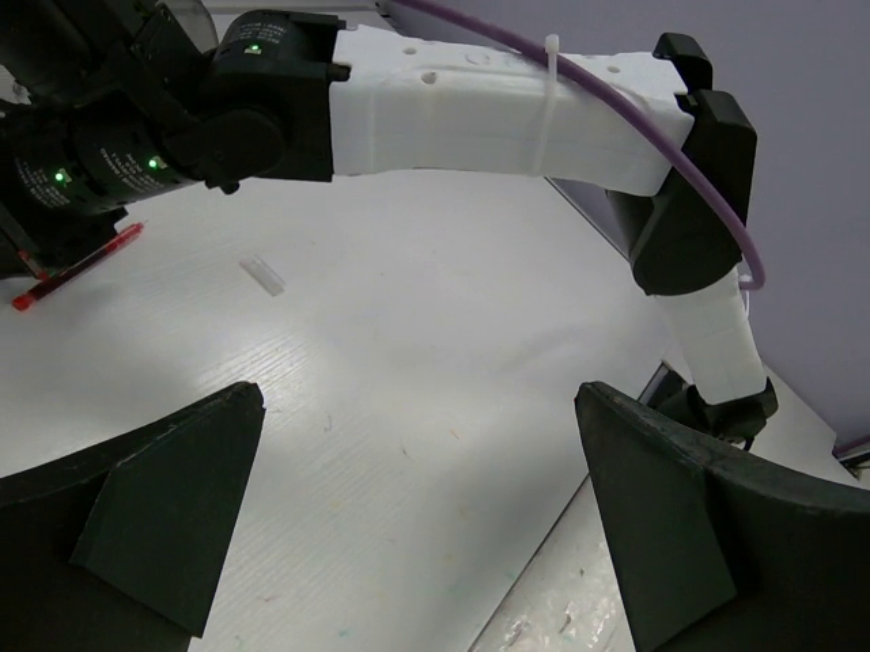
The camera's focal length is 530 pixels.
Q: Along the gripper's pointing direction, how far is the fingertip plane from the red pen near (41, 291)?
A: 6.9 in
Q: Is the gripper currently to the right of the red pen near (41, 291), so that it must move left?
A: Yep
